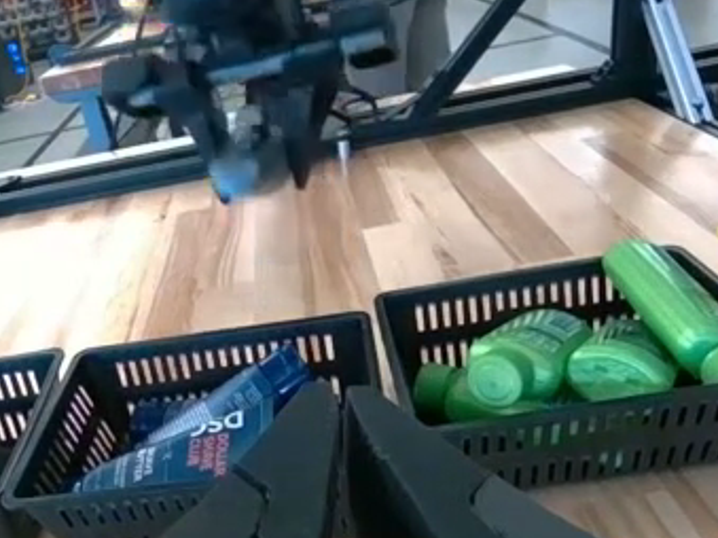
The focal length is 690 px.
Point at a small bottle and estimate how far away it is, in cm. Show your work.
Position in the image: (621, 367)
Endpoints: (591, 337), (643, 395)
Size in pixels = sqrt((643 - 591)^2 + (395 - 337)^2) = 78 px
Physical size: about 3.1 cm
Distance = focal length * physical size / size in pixels = 690 * 3.1 / 78 = 27.4 cm
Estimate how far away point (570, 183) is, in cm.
57.5
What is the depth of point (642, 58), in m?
0.702
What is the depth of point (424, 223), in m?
0.563
